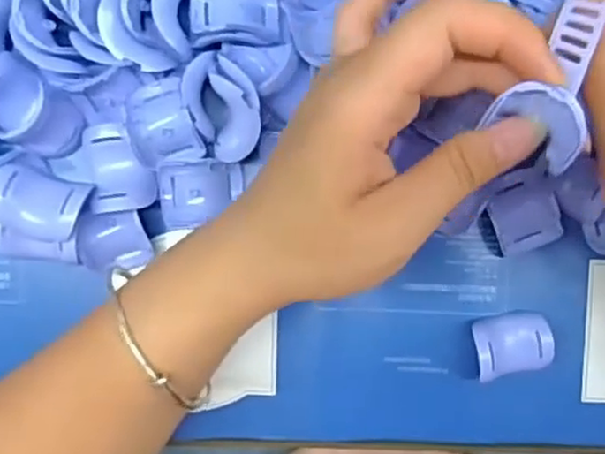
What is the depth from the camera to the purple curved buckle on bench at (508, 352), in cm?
32.9
